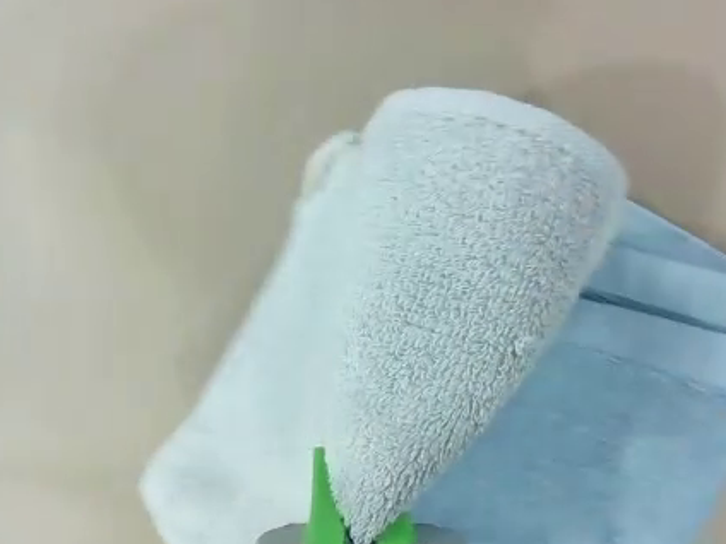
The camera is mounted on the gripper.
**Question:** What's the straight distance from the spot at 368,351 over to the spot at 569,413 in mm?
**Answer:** 127

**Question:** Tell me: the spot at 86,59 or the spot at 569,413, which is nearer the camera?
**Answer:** spot at 569,413

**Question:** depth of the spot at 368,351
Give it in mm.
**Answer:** 130

